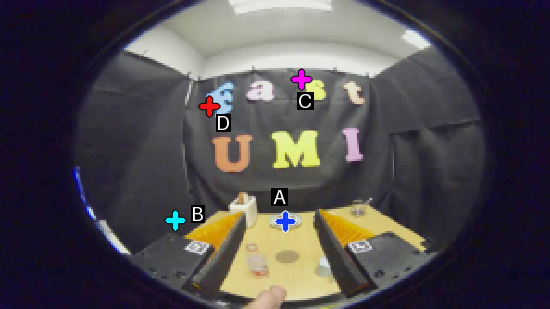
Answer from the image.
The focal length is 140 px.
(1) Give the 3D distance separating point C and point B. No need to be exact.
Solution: 171 cm
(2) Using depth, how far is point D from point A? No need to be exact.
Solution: 119 cm
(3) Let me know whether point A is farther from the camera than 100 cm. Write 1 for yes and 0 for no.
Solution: 0
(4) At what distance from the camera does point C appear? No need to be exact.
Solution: 107 cm
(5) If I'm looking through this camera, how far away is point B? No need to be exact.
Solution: 75 cm
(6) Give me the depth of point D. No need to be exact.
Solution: 104 cm
